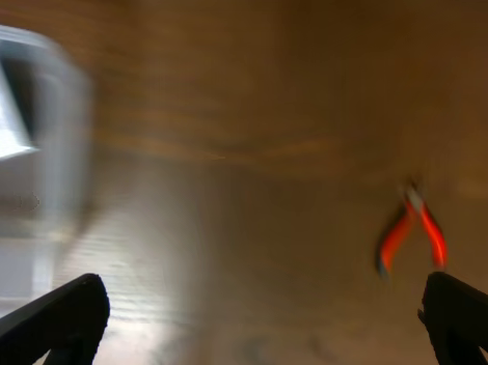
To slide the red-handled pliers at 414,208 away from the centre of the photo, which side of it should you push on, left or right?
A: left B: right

A

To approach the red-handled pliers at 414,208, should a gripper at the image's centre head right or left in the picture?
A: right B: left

A

